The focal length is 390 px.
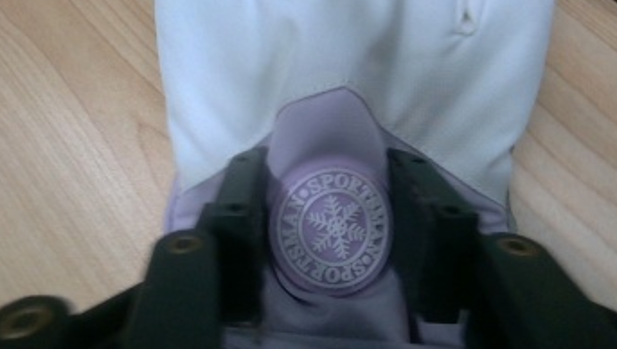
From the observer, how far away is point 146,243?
0.120 m

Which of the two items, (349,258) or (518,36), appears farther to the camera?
(518,36)

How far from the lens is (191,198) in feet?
0.349

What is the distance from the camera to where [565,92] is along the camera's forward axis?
0.421ft

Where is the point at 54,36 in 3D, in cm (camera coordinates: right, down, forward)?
(-9.3, -5.0, 13.6)

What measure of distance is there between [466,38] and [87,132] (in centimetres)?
12.4

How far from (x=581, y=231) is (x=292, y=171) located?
91 mm

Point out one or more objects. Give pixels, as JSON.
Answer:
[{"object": "white glove", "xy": [339, 67]}]

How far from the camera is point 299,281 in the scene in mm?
87

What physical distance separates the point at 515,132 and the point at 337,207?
59mm

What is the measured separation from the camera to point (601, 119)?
4.97 inches

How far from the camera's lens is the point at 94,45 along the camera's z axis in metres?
0.135

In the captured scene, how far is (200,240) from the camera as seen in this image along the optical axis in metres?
0.069

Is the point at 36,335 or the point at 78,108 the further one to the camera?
the point at 78,108

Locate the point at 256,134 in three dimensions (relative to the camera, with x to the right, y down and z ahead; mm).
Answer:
(-14, -11, 104)

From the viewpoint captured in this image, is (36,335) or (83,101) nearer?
(36,335)

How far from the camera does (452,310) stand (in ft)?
0.244

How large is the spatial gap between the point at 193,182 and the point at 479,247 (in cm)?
7.4
